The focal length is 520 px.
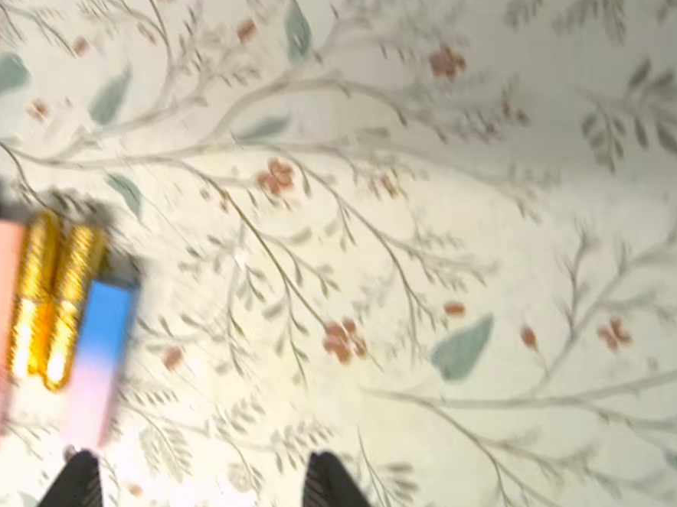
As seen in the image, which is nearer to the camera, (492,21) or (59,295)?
(59,295)

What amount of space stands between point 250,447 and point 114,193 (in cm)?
12.9

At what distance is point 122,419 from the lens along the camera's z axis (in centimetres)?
24.1

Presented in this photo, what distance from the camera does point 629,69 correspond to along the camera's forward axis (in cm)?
25.5

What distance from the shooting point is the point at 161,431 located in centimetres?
24.3

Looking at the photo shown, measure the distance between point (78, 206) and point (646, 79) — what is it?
263 mm

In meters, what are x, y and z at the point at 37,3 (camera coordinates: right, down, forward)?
(-0.154, -0.121, 0.228)

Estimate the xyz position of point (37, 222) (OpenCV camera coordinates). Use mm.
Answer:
(-142, -12, 219)

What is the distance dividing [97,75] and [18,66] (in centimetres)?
4.4

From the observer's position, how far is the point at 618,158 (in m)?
0.256

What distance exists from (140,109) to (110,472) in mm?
165

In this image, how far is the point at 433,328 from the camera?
252mm

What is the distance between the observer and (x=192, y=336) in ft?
0.796

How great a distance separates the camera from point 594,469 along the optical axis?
0.260 meters

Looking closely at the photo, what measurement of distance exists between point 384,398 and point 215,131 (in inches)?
5.43

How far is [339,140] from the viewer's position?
24.5 centimetres

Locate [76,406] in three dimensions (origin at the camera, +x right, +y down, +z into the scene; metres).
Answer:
(-0.119, 0.065, 0.220)

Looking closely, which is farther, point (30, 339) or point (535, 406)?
point (535, 406)

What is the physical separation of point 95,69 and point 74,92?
0.050 feet

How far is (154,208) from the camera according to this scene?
23.8 cm
